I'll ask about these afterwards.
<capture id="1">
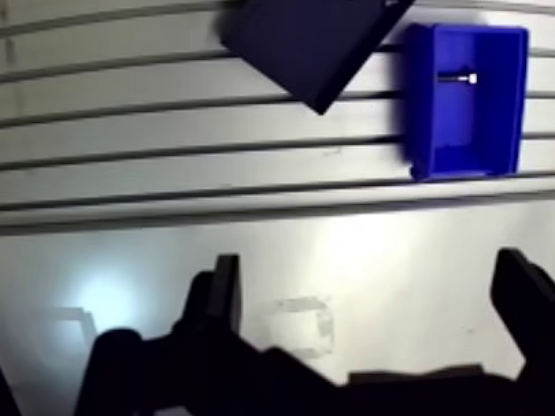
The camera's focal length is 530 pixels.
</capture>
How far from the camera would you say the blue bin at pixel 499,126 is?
51.8 centimeters.
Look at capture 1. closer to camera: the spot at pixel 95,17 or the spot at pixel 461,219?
The spot at pixel 95,17.
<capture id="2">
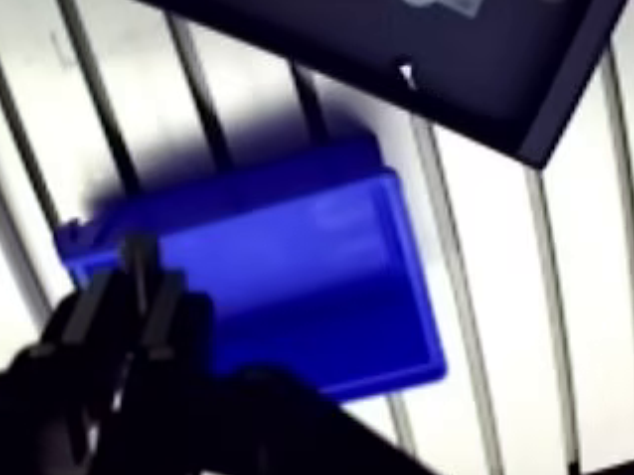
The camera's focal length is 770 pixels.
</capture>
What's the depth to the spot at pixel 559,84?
33.2 centimeters.
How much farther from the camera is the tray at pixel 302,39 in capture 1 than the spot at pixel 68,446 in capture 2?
38.2 centimeters.
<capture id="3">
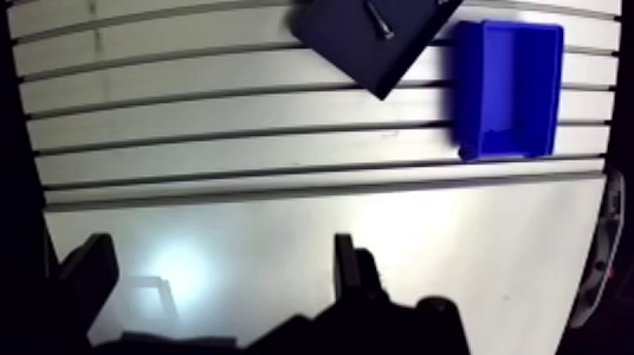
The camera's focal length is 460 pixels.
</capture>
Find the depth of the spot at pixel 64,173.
52.3 centimeters.
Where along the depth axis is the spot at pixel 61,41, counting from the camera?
46.0 centimeters.
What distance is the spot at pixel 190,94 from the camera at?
50.5 centimeters.
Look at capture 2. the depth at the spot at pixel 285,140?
37.4 centimeters.
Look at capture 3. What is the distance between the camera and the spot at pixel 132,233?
54.6 centimeters.
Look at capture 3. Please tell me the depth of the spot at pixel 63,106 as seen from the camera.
49.0 centimeters.
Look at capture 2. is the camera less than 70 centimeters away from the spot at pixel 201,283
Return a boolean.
True
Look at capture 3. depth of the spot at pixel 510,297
63.5 centimeters.
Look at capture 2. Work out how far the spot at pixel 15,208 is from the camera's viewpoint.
39.2 centimeters.
